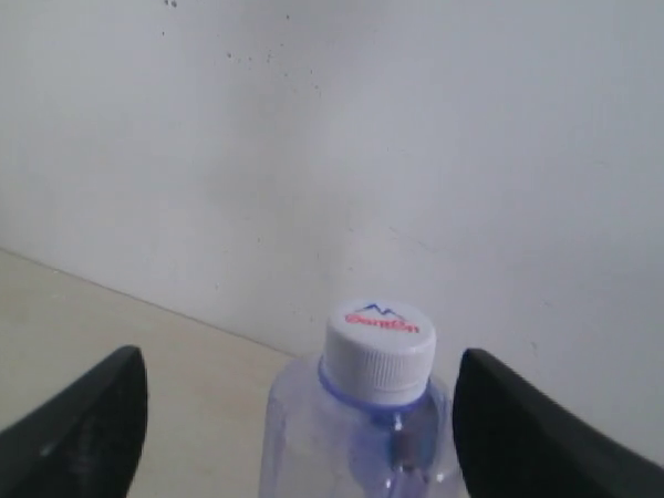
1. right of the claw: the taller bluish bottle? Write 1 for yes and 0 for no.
1
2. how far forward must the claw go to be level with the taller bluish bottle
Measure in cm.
2.2 centimetres
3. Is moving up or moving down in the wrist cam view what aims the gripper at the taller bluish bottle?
down
